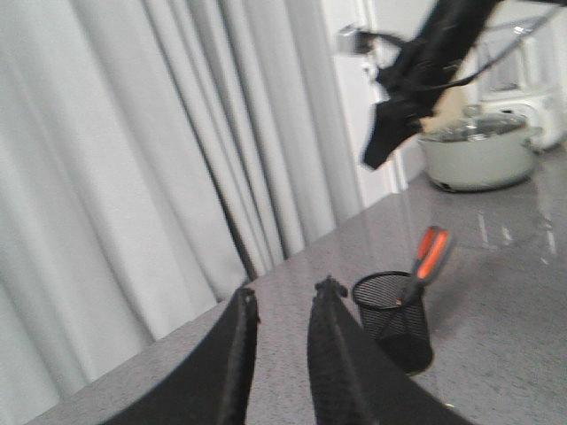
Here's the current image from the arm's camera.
Roughly how far is the spot at pixel [97, 270] from the spot at pixel [251, 169] in the actual scene (cm)? -> 35.3cm
How far into the scene is the spot at pixel [241, 353], counting from the camera (cm)? -> 8.0cm
Tell me the distance from the viewpoint to the spot at pixel [73, 104]. Answer in cm. -> 62.6cm
which one is more distant the spot at pixel [434, 177] or the spot at pixel [527, 231] -> The spot at pixel [434, 177]
The spot at pixel [97, 270] is how far from the camera (cm)? -> 65.8cm
